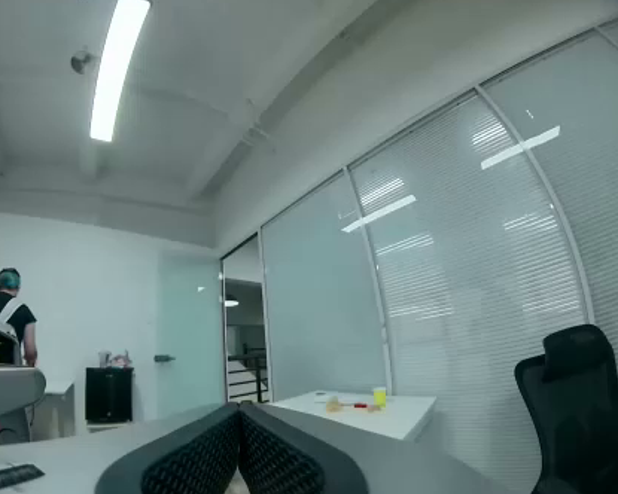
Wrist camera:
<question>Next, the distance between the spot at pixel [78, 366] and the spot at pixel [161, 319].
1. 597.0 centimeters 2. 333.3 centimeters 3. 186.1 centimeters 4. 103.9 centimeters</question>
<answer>4</answer>
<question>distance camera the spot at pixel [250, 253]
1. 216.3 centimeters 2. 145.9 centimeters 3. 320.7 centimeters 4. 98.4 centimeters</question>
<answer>3</answer>
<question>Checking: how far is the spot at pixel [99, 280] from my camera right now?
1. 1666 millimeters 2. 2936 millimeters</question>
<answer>1</answer>
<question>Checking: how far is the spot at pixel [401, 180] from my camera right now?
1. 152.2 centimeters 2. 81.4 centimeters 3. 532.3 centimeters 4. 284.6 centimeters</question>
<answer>1</answer>
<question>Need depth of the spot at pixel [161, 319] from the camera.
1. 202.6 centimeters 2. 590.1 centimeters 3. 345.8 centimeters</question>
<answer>1</answer>
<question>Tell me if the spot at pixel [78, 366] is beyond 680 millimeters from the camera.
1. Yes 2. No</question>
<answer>1</answer>
